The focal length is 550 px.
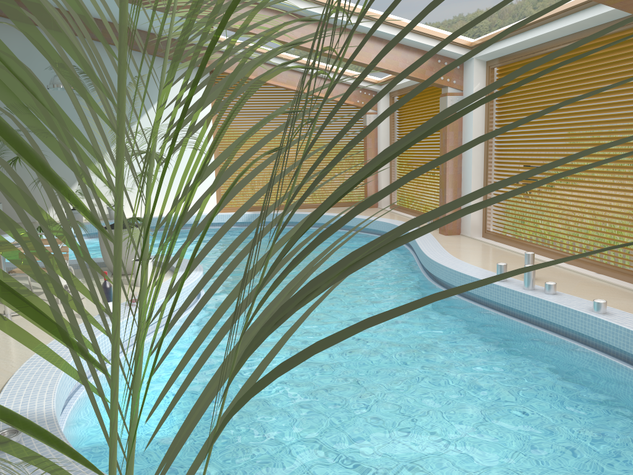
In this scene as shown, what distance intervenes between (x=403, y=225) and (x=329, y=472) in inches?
130

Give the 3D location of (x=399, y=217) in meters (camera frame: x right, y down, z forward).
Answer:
(1.94, -0.47, 12.77)

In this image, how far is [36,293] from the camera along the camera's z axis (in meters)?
6.57

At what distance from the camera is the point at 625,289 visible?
20.0ft

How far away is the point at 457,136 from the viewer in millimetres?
9758

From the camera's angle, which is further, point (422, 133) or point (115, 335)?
point (115, 335)

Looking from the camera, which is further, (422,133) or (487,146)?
(487,146)

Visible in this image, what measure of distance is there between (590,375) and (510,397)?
86 cm

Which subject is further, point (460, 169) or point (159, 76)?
point (159, 76)

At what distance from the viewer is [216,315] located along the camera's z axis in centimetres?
71

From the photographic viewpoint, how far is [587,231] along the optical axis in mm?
15616

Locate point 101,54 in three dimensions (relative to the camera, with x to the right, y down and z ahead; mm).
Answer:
(-5213, -4420, 13265)

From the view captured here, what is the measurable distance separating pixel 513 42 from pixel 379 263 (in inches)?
153

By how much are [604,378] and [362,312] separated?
2653mm

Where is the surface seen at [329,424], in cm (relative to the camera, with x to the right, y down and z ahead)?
(9, 129, 379)

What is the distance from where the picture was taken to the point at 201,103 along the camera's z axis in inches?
14.4

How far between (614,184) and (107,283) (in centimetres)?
605

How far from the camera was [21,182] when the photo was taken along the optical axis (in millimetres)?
739

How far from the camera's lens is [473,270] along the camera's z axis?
683 cm

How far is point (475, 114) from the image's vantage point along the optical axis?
9.35m

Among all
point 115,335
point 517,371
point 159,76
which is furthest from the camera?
point 159,76

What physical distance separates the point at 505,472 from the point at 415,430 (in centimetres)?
67

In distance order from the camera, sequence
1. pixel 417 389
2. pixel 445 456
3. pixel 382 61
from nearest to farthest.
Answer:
pixel 445 456 < pixel 417 389 < pixel 382 61
